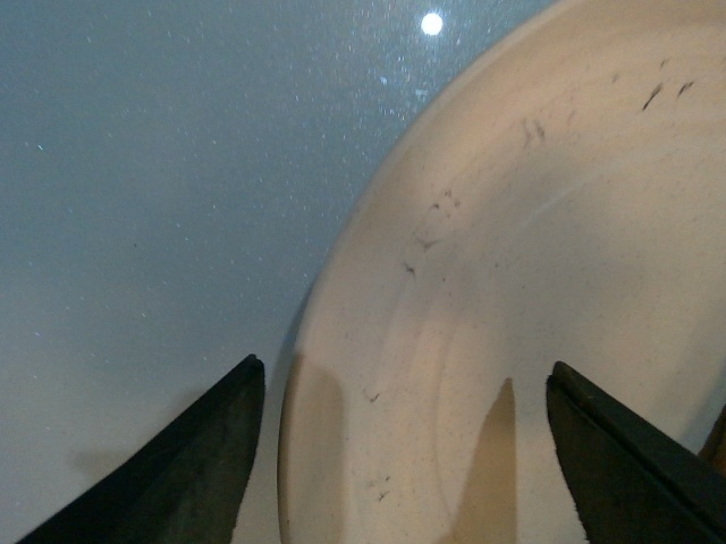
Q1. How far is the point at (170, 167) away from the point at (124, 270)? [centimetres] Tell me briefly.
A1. Straight line: 3 centimetres.

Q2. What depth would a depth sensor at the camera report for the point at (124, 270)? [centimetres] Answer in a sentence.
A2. The camera is 12 centimetres from the point at (124, 270).

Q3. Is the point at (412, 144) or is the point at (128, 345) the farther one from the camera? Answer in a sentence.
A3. The more distant is the point at (128, 345).

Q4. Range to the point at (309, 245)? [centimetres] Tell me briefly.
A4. Close to 12 centimetres.

